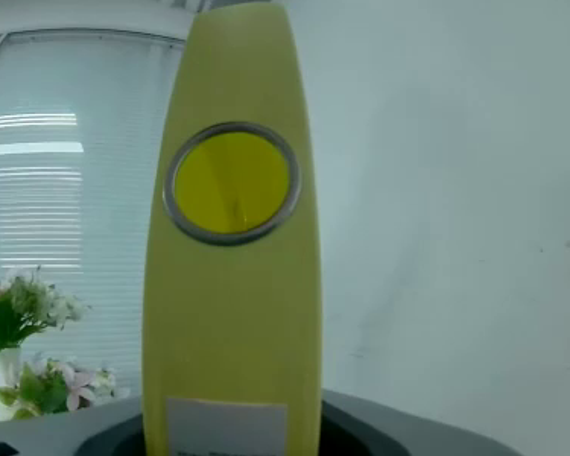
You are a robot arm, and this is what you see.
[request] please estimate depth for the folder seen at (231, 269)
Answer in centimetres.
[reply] about 6.1 centimetres
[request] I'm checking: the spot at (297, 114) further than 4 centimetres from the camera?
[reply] yes
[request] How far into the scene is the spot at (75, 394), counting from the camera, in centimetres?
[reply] about 19.9 centimetres
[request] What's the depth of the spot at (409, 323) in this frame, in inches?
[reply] about 16.4 inches
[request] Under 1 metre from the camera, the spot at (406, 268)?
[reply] yes
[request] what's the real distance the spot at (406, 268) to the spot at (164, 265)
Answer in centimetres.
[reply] about 48.4 centimetres
